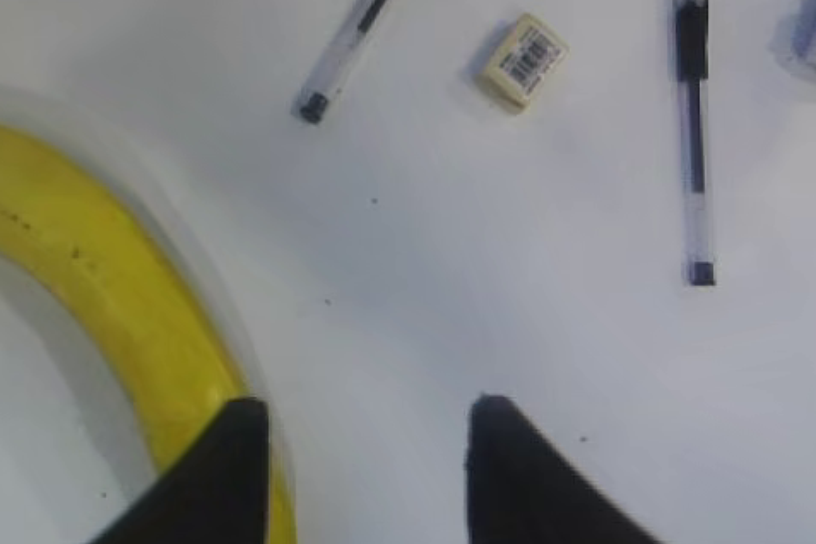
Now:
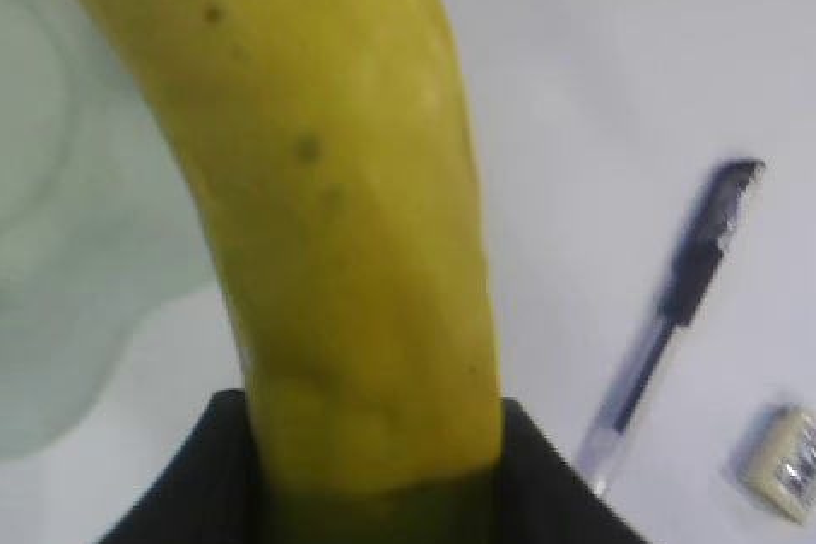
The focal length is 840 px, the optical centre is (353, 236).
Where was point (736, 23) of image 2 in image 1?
out of view
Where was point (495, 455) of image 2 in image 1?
on the gripper
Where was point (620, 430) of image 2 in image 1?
[363, 29]
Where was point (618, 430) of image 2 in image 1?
[362, 29]
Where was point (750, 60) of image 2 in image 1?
out of view
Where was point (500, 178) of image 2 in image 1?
out of view
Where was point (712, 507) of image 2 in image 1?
[450, 103]
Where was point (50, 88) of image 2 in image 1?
out of view
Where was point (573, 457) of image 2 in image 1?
[323, 53]
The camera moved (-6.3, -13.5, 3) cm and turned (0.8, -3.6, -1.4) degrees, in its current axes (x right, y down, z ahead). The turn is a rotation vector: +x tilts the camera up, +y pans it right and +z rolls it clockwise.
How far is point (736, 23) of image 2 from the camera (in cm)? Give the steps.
Match in image 1: out of view, so can't triangulate
Depth by eye ≈ 31.8 cm
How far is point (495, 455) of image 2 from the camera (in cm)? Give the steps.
Match in image 1: it moves with the camera, so can't triangulate
Depth by eye ≈ 9.7 cm
